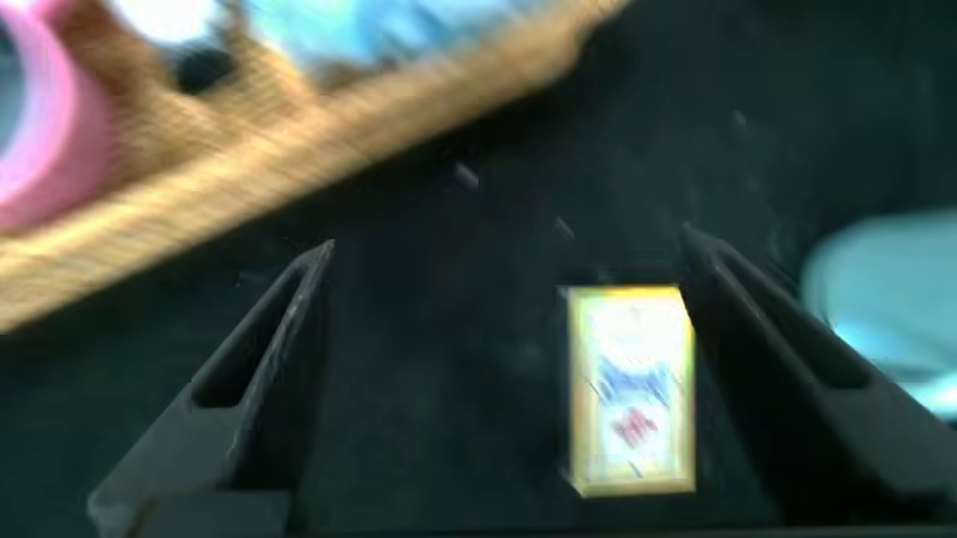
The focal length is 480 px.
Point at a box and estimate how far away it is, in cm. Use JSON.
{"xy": [631, 390], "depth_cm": 23.8}
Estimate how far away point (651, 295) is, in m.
0.243
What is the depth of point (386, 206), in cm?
24.3
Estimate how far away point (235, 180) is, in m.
0.181
